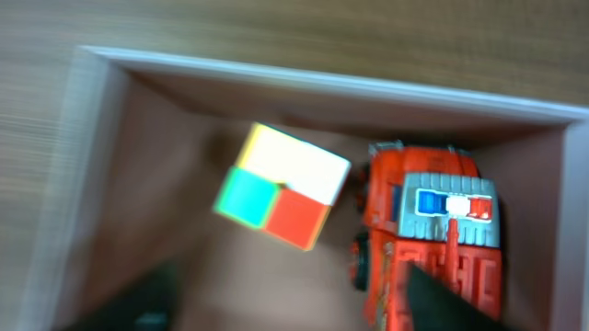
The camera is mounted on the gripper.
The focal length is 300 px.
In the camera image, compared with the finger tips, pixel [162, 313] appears lower.
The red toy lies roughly 2.8 in from the fingertips.
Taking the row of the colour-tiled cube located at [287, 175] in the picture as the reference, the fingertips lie below it.
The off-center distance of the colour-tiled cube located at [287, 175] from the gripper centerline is 0.1 in left.
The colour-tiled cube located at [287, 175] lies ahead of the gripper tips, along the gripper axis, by 2.4 in.
